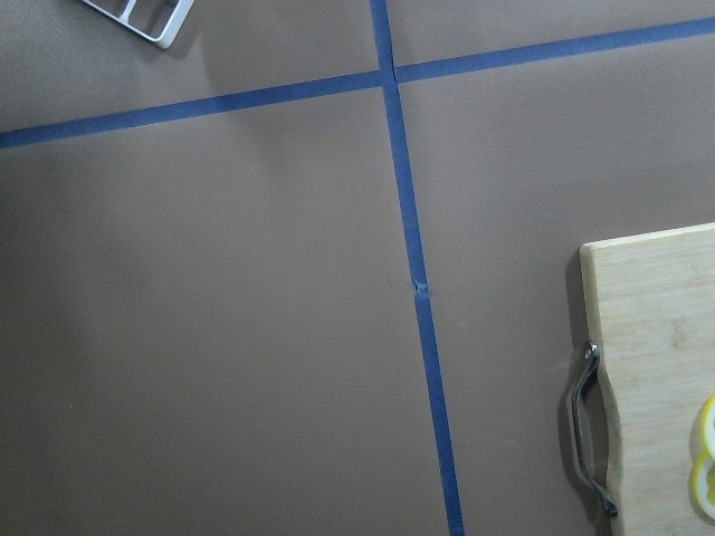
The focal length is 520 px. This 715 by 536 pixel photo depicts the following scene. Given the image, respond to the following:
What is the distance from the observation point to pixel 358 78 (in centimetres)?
32.6

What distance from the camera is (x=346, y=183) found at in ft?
1.09

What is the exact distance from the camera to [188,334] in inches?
13.39

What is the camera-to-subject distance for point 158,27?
0.32 metres

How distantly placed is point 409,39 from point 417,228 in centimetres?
11.8

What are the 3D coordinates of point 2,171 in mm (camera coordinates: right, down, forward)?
(-227, -63, 330)

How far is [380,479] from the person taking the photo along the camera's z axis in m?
0.35

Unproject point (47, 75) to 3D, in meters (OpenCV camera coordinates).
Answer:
(-0.195, -0.123, 0.325)

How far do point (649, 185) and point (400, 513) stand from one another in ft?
0.89

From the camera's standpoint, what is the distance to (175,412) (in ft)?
1.13

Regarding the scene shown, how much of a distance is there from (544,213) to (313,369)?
7.13 inches

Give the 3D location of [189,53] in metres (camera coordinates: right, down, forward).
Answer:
(-0.105, -0.136, 0.324)

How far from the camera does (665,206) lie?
1.093ft

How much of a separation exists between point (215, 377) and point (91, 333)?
8.6 centimetres

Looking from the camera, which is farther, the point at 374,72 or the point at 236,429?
the point at 236,429

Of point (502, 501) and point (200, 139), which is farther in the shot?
point (502, 501)

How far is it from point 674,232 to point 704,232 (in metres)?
0.02

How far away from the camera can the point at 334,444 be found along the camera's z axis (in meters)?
0.35

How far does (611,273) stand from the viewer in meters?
0.32

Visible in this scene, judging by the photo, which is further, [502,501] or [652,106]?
[502,501]

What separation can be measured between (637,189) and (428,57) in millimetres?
158
